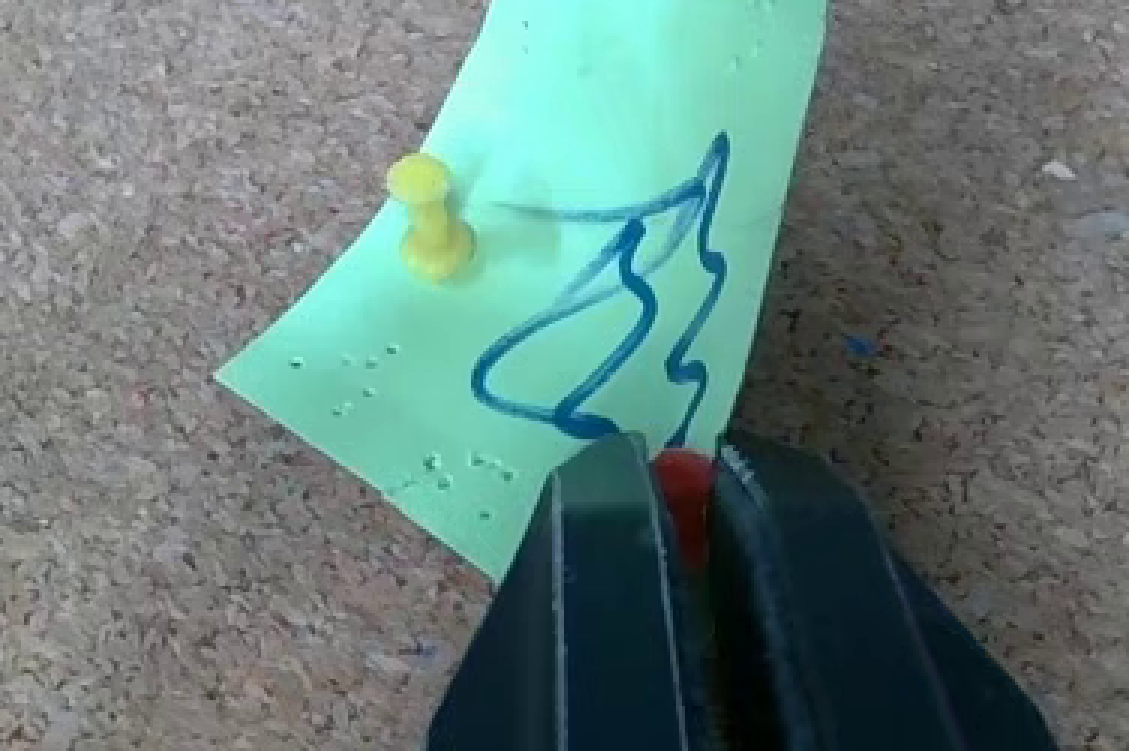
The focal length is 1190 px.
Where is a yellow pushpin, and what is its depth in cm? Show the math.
Location: (433, 217)
Edge pixels: (416, 155), (447, 280)
Span in pixels = √((447 - 416)² + (280 - 155)²) = 129 px
Actual span ≈ 1.4 cm
Distance = focal length · actual span / span in pixels = 1190 · 1.4 / 129 = 12.9 cm
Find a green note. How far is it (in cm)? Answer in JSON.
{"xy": [599, 148], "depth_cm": 12.1}
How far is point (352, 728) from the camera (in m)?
0.103
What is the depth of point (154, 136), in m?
0.136
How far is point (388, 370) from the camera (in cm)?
11.9
